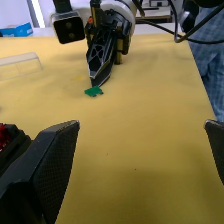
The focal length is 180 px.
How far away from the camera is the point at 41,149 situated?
0.069 meters

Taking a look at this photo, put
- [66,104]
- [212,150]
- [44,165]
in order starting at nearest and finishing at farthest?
[44,165], [212,150], [66,104]

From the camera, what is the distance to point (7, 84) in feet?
0.897

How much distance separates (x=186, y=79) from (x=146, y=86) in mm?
54

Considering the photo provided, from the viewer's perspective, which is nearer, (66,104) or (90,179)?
(90,179)

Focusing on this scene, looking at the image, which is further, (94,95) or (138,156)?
(94,95)

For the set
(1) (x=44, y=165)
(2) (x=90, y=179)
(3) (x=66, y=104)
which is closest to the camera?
(1) (x=44, y=165)

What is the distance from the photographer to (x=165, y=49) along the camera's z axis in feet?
1.109

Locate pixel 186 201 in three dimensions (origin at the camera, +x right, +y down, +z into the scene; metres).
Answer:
(0.040, 0.048, 0.098)

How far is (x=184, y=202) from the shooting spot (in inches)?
3.85

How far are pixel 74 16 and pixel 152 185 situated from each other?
0.232 meters

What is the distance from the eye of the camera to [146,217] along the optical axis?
9.7 centimetres

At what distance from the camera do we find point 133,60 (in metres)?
0.305

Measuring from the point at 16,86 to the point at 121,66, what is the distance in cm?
15.2

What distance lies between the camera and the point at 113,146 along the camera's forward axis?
14.3 centimetres

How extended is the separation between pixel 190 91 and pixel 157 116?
6.3 centimetres

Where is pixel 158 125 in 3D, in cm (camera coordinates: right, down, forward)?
(4.0, 1.1, 16.0)

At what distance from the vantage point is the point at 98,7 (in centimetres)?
22.6

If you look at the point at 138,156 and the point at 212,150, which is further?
the point at 138,156

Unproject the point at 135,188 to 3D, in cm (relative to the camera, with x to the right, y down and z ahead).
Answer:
(1.4, 4.6, 11.2)

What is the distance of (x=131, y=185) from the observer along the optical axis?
0.114 metres

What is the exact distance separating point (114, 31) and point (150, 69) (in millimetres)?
72

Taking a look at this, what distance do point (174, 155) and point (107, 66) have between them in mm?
162
